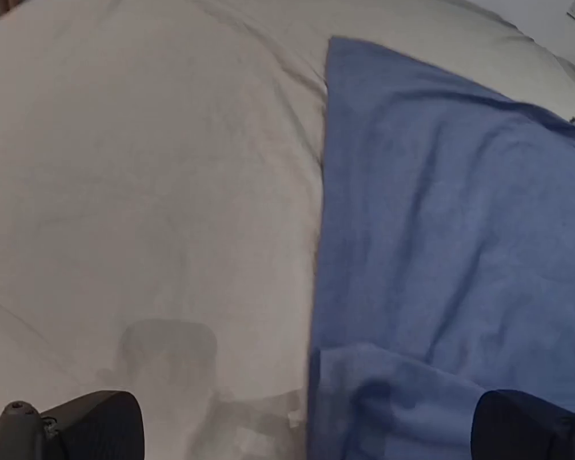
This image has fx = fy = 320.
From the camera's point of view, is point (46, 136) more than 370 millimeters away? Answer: no
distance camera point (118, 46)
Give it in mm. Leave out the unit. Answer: 348
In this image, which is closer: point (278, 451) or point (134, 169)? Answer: point (278, 451)
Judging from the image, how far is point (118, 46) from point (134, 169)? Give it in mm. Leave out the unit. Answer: 242
